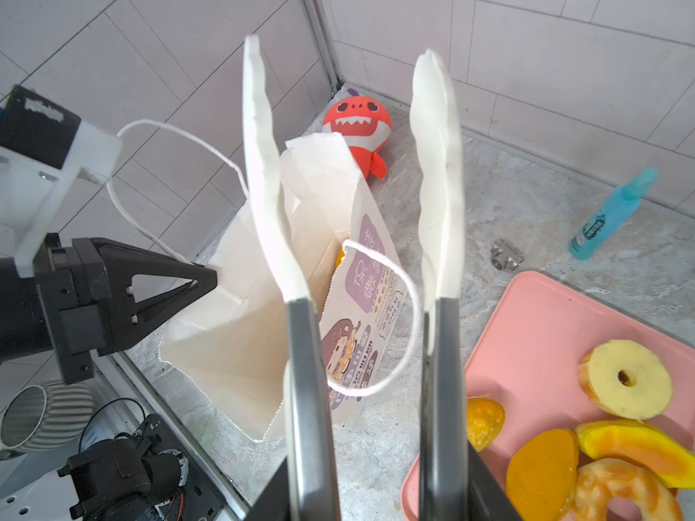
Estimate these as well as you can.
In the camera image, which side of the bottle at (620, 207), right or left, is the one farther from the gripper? Right.
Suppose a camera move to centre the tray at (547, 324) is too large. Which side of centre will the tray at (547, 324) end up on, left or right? Left.
